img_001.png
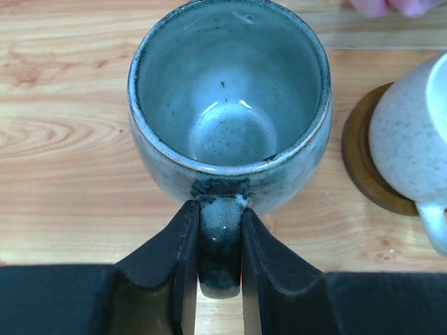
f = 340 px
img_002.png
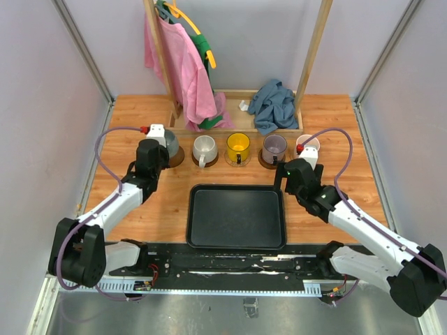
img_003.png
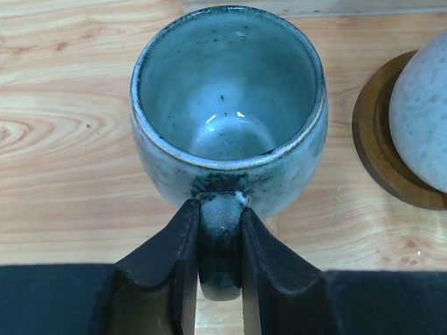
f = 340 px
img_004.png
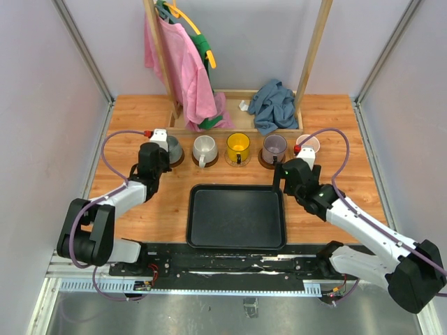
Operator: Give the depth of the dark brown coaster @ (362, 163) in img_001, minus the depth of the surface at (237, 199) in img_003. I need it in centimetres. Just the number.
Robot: 12.5
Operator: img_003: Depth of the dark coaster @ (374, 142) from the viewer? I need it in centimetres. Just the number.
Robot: 21.9
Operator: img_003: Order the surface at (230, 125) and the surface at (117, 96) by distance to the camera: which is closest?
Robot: surface at (230, 125)
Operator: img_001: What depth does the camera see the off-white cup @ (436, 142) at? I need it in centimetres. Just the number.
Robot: 18.0
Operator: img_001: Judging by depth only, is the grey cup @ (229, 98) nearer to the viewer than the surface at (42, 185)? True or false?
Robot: true
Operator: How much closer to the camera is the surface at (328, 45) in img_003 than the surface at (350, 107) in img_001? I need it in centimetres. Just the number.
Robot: 3.8
